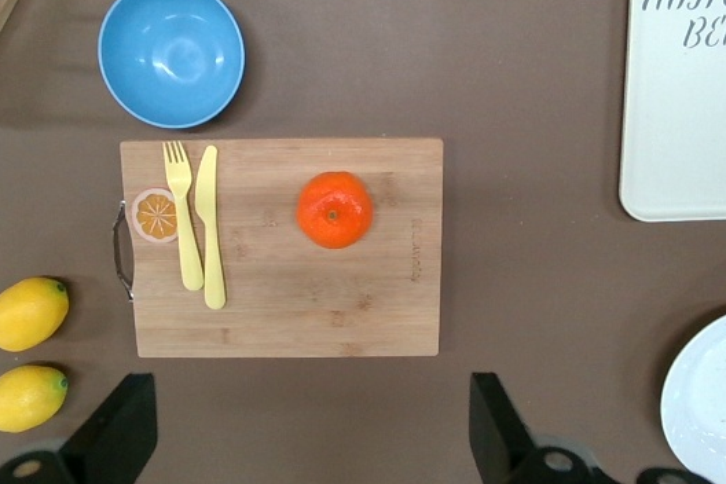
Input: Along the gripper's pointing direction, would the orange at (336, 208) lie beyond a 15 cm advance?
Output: yes
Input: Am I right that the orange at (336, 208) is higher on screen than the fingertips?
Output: yes
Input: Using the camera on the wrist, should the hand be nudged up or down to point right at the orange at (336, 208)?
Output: up
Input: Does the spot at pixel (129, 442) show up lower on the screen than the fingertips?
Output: yes
